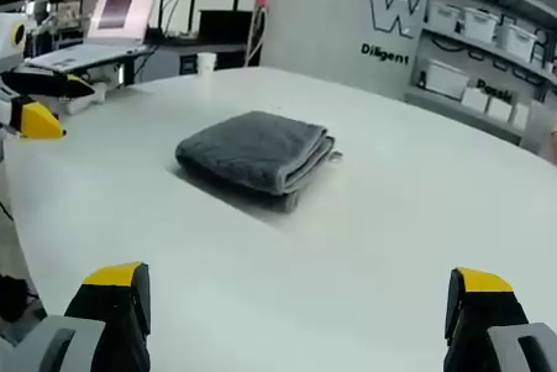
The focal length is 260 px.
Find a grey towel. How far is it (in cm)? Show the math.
Position in the image: (267, 152)
Opposite edges: (194, 136), (319, 166)
Span in pixels = sqrt((319 - 194)**2 + (166 - 136)**2) = 129 px
Physical span ~ 18.7 cm
Distance from the camera = focal length * physical span / span in pixels = 260 * 18.7 / 129 = 37.7 cm
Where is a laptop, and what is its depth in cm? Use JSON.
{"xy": [121, 12], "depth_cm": 57.1}
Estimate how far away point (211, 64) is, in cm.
91.3
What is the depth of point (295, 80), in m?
1.06
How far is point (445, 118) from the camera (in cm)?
93.5
